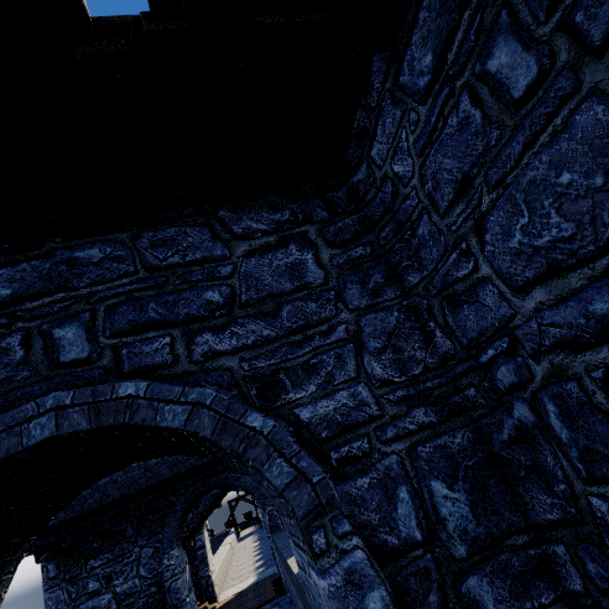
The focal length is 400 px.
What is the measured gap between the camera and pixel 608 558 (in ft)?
7.89

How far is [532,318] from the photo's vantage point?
7.81ft

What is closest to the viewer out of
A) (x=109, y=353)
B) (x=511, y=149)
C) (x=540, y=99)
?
(x=540, y=99)

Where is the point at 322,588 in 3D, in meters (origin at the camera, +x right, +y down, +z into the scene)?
(0.13, 1.80, 2.65)

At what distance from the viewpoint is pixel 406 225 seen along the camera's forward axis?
11.2 ft

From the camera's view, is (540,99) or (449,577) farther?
(449,577)

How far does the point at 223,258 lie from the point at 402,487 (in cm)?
238

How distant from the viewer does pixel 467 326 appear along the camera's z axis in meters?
3.02

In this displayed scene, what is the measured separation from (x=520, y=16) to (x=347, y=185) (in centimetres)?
227

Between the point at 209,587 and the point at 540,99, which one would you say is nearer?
the point at 540,99

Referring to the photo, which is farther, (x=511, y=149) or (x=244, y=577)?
(x=244, y=577)

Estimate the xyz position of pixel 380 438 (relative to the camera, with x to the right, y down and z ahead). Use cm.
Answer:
(60, 103, 310)

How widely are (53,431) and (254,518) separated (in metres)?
68.7

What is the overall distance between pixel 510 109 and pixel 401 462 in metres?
2.51

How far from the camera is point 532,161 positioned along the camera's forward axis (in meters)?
2.04

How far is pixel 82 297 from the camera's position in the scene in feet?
10.9

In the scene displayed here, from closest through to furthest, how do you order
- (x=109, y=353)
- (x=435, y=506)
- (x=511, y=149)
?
(x=511, y=149), (x=435, y=506), (x=109, y=353)

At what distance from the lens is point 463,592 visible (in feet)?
8.99

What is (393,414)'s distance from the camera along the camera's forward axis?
10.5ft

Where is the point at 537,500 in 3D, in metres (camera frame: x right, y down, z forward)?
(1.65, 1.37, 2.78)

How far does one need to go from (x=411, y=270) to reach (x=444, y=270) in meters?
0.42

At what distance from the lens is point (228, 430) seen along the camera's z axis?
9.58 feet

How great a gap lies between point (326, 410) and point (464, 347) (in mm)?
1207
